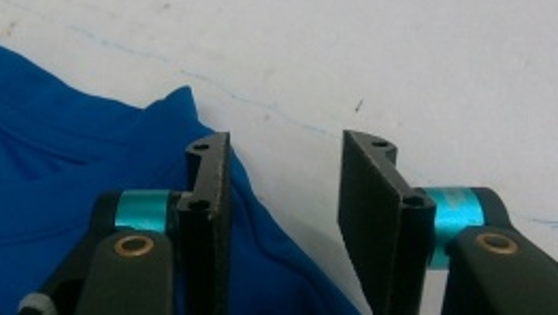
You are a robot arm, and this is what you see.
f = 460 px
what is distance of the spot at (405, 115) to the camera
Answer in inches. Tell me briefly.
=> The distance between the lens and the spot at (405, 115) is 5.1in.
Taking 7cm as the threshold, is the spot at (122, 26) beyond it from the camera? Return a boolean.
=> true
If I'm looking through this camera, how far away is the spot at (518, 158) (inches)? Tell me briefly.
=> The camera sees the spot at (518, 158) at a depth of 4.8in.
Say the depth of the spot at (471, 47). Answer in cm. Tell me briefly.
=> Along the camera's viewing axis, the spot at (471, 47) is 14.2cm out.
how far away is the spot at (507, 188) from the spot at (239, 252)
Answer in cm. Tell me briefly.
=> The straight-line distance between the spot at (239, 252) and the spot at (507, 188) is 6.9cm.
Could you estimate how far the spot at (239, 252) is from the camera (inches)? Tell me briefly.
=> From the viewpoint of this photo, the spot at (239, 252) is 3.9in away.
